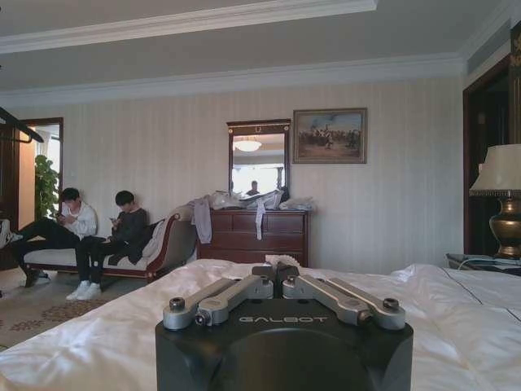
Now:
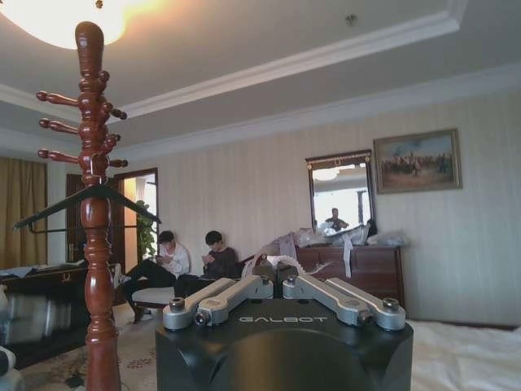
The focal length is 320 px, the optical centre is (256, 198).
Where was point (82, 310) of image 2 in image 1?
out of view
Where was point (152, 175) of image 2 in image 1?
[56, 126]
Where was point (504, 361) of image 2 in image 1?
[375, 292]
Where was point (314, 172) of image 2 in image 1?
[235, 139]
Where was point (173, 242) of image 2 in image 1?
[79, 201]
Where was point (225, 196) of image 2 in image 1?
[141, 155]
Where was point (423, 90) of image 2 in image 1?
[342, 67]
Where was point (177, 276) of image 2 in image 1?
[81, 237]
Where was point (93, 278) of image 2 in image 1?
out of view
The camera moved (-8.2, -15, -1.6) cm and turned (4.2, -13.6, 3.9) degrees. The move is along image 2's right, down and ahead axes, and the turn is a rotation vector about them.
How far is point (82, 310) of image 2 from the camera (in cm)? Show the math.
Match in image 1: out of view, so can't triangulate
Depth by eye ~ 332.9 cm
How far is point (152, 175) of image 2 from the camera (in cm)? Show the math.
Match in image 1: (56, 126)
Lens distortion: small
With the camera's turn undone = (56, 126) rotated by (-4.2, 13.6, -3.9) degrees = (148, 166)
Disparity in y = 166 - 175 = -9 px, too small to triangulate
Depth by eye ~ 501.2 cm
